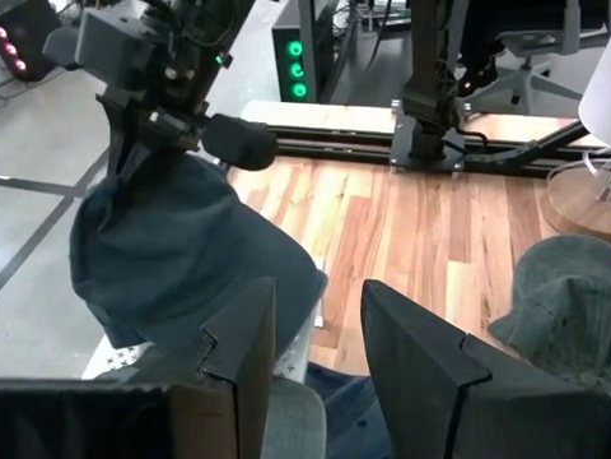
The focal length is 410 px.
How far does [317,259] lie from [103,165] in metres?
1.98

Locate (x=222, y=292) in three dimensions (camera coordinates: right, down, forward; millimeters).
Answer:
(-75, 56, 363)

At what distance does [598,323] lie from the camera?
504mm

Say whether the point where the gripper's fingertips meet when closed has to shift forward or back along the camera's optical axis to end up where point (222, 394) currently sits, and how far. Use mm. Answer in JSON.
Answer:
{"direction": "back", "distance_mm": 58}

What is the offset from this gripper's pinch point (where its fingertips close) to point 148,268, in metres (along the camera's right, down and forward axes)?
(-0.138, 0.013, 0.235)

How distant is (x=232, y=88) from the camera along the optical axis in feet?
8.68

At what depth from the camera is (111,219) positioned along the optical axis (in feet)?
1.14

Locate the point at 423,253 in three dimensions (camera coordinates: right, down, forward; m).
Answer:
(0.177, 0.036, 0.637)

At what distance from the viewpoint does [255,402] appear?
0.246 ft

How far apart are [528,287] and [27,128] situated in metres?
2.98

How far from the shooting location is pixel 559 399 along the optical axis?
43 mm

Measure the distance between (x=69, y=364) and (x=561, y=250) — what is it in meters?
1.55

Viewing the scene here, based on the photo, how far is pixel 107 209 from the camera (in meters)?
0.34

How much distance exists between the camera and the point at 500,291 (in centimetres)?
58.3

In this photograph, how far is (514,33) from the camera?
1.77m

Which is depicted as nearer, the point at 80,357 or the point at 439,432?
the point at 439,432

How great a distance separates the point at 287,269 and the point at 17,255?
194.2 centimetres

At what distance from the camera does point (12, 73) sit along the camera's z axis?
3021mm

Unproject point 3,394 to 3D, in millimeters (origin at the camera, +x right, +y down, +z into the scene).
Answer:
(-26, 14, 33)

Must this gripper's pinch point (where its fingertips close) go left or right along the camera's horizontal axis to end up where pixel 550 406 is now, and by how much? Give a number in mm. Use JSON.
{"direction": "right", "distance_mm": 22}

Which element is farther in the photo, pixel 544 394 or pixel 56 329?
pixel 56 329

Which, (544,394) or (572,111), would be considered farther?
(572,111)

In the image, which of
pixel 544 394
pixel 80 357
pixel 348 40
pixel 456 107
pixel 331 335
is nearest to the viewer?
pixel 544 394

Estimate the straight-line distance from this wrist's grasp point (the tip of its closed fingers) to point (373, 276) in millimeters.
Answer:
516

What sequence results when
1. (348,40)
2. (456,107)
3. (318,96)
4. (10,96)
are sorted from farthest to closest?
(10,96) > (348,40) > (318,96) > (456,107)

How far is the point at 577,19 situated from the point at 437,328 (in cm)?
196.1

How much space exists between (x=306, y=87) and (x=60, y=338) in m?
1.58
